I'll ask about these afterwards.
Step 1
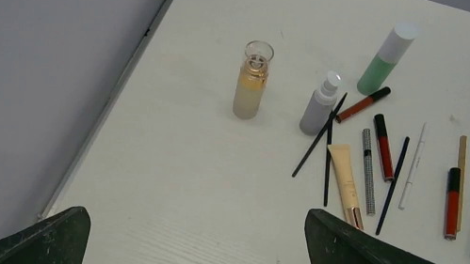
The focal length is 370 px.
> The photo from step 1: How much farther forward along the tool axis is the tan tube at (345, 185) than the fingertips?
20.9 cm
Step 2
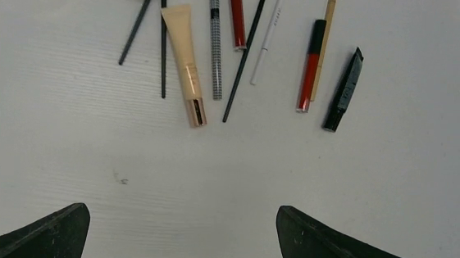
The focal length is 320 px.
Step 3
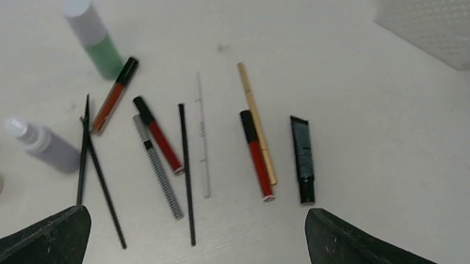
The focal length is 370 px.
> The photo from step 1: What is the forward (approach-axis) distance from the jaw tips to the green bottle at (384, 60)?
34.7 cm
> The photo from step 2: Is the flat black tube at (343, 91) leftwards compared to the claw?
no
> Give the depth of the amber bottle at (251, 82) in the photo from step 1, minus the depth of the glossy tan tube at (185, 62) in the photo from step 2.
12.1 cm
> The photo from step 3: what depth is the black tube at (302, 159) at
38.5 cm
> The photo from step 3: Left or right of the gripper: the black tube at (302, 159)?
right
